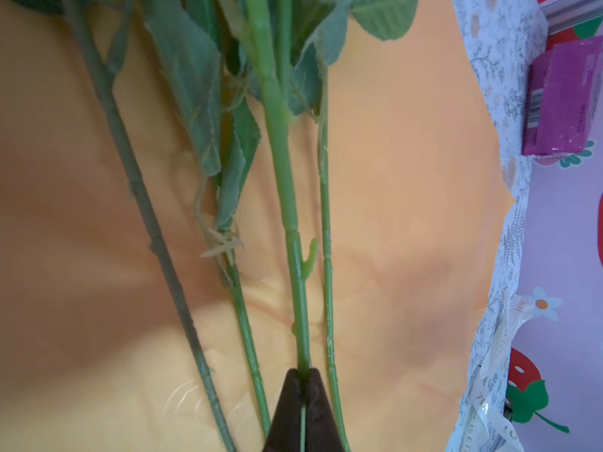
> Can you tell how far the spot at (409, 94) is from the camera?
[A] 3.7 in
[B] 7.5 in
[B]
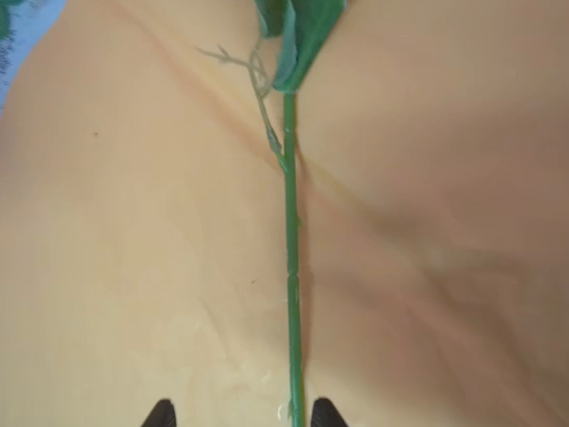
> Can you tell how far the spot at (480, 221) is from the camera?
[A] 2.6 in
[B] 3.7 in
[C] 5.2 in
[C]
